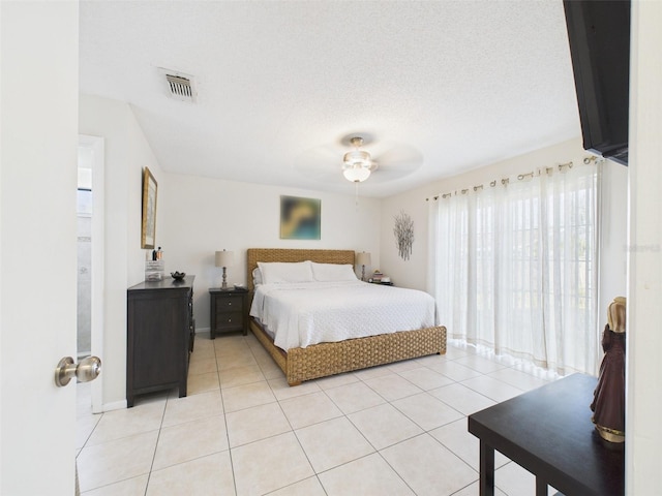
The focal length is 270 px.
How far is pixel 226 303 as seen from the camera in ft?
13.2

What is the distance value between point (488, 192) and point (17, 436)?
4066 millimetres

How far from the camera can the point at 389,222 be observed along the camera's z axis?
17.7ft

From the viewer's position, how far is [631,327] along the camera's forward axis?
1.09ft

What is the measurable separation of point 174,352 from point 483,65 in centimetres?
307

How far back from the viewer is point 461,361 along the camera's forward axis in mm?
3166

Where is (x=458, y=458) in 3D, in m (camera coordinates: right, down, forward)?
(0.76, 1.26, 1.64)

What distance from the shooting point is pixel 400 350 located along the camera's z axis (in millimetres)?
3031

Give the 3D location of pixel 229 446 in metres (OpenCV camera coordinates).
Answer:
(-0.64, 1.25, 1.72)

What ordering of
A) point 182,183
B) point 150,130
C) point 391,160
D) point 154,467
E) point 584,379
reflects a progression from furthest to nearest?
1. point 182,183
2. point 391,160
3. point 150,130
4. point 154,467
5. point 584,379

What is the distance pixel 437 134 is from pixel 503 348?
257 cm

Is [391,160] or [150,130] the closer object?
[150,130]

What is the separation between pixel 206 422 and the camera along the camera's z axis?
1.97m

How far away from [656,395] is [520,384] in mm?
2909

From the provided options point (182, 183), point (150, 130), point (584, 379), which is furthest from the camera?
point (182, 183)

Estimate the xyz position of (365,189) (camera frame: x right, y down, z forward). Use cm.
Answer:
(62, -104, 488)

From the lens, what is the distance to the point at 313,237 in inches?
198

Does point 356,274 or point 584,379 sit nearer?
point 584,379

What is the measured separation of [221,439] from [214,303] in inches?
95.2

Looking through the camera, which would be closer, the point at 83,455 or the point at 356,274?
the point at 83,455

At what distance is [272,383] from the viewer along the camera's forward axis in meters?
2.57

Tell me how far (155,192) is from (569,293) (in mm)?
4550

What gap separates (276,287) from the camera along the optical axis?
12.4ft
